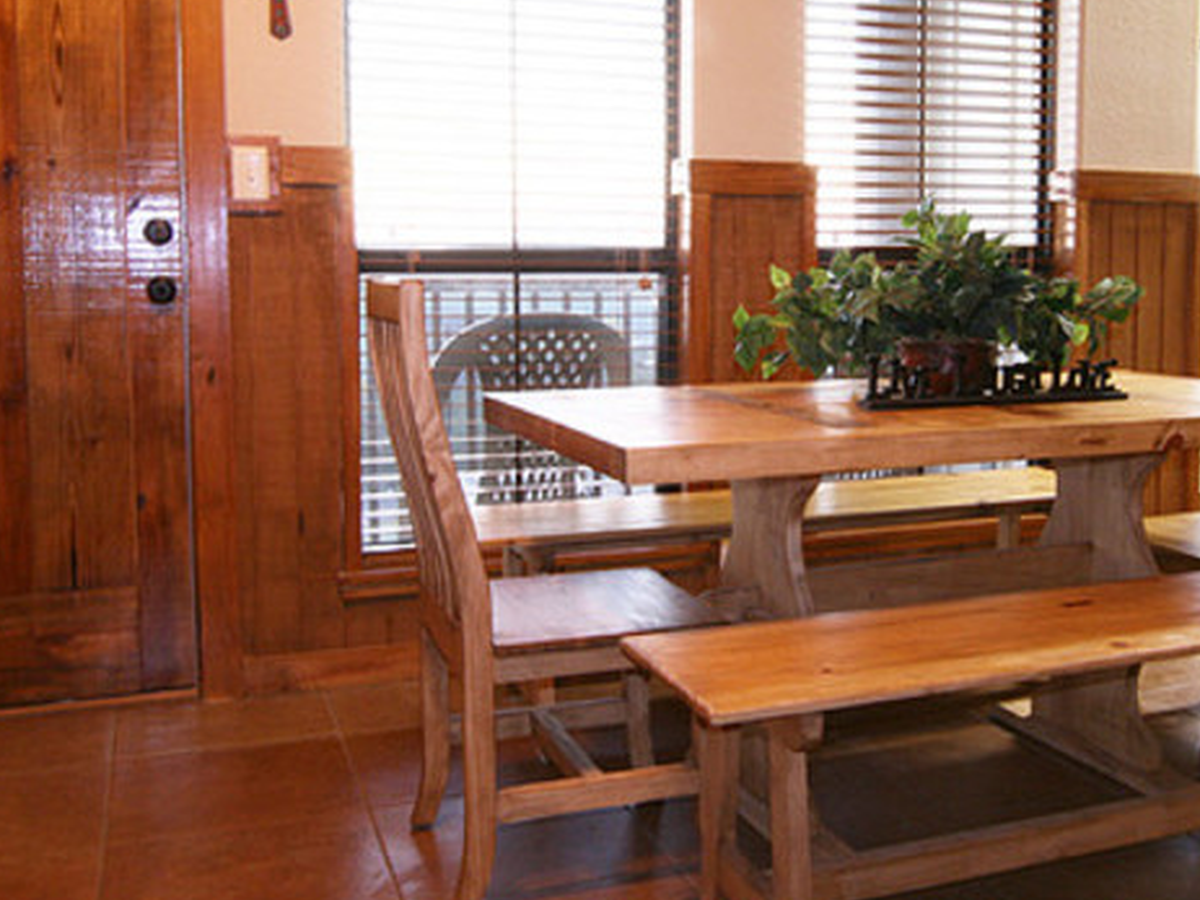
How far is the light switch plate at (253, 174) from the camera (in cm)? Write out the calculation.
Edges: (253, 138), (253, 210)
Physical size ≈ 16.4 cm
Apparent size = 210 − 138 = 72 px
Focal length ≈ 1430 px
Depth = focal length × physical size / apparent size = 1430 × 16.4 / 72 = 325.7 cm
